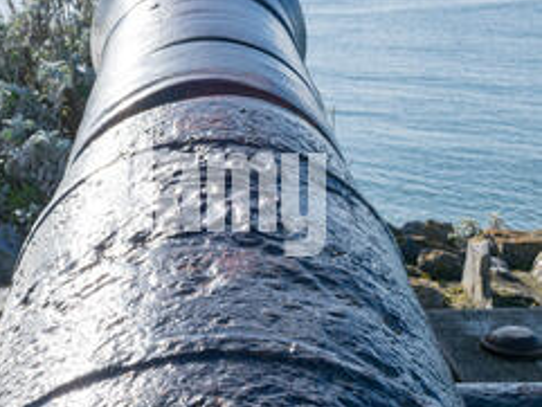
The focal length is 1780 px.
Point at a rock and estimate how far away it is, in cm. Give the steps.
Pixel: (477, 273)
Edges: (477, 239), (482, 309)
Span in the image = sqrt((482 - 477)^2 + (309 - 239)^2) = 70 px
True span ≈ 15.4 cm
Distance = focal length * true span / span in the image = 1780 * 15.4 / 70 = 391.6 cm
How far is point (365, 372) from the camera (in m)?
1.502
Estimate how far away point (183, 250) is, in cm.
159.1
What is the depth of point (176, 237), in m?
1.611
